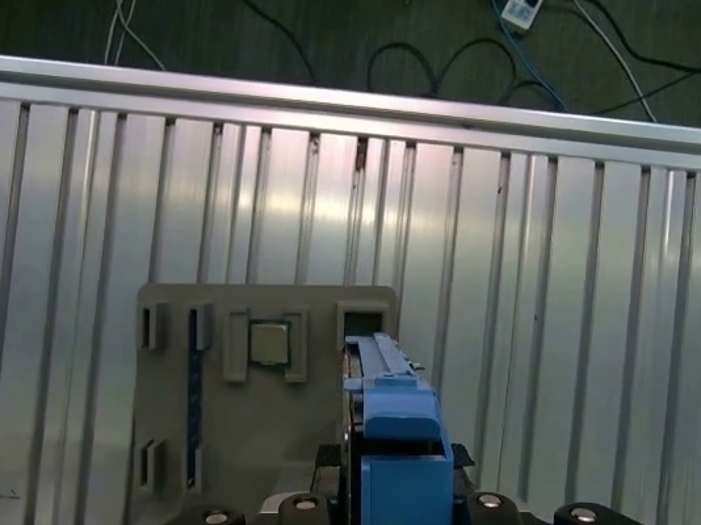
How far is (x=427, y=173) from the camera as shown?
17.02 inches

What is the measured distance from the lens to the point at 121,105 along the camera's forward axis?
429 mm

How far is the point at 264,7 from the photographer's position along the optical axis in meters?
1.292

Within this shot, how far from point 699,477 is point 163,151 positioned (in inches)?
20.56

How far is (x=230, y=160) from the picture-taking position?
0.430 meters

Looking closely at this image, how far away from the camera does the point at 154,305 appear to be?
15.54 inches

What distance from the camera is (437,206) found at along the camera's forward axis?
0.432 meters

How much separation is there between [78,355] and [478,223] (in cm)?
34.6

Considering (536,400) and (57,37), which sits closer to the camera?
(536,400)

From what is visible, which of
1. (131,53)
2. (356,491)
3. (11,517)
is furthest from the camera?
(131,53)

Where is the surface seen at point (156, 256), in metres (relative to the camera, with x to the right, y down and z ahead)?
(-0.159, -0.005, 0.429)

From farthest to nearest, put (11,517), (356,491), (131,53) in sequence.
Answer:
(131,53) → (11,517) → (356,491)

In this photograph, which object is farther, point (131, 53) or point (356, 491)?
point (131, 53)

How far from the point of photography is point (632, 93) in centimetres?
129.7

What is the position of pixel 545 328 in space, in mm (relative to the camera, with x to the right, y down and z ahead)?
(162, 55, 429)

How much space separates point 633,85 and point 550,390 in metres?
1.166

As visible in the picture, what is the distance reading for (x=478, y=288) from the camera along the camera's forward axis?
1.411 ft

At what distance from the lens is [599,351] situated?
0.429m

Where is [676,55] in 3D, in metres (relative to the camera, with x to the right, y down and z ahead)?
(0.825, -0.523, 1.303)

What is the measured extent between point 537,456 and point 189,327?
0.981 feet

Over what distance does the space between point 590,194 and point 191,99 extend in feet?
1.121

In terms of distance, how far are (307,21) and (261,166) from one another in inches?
39.42

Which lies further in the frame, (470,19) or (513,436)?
(470,19)
